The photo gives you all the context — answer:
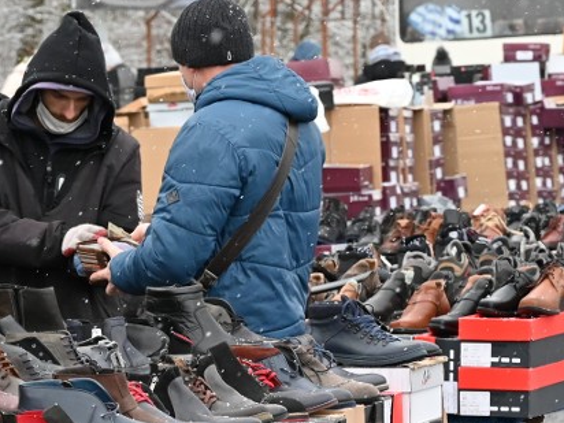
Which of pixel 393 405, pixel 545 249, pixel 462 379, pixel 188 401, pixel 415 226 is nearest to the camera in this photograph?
pixel 188 401

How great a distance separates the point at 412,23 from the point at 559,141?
2015 centimetres

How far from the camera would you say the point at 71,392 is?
26.0 ft

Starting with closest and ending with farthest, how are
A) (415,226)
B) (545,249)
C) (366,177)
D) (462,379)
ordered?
(462,379)
(545,249)
(415,226)
(366,177)

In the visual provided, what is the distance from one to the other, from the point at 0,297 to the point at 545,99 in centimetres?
2019

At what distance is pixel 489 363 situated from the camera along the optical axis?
12.2 m

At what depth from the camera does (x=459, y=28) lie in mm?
49084

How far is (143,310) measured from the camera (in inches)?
396

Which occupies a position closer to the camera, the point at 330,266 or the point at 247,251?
the point at 247,251

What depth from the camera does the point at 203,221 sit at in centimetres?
1051

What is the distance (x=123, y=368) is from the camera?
8.77m

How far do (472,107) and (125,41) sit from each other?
37935 mm

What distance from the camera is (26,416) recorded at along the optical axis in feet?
25.8

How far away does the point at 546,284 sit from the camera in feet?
41.7

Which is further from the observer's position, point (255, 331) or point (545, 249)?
point (545, 249)

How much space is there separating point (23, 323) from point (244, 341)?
0.60 meters

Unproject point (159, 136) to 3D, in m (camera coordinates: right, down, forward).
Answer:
(-0.74, -0.46, 21.93)

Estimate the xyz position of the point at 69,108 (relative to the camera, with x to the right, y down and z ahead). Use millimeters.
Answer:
(-690, -333, 11738)

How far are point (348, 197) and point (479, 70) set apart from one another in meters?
9.81

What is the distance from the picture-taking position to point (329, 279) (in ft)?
48.7

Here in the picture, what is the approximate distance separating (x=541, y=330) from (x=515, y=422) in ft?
1.06

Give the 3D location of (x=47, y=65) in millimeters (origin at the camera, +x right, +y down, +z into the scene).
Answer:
(-750, -468, 11573)
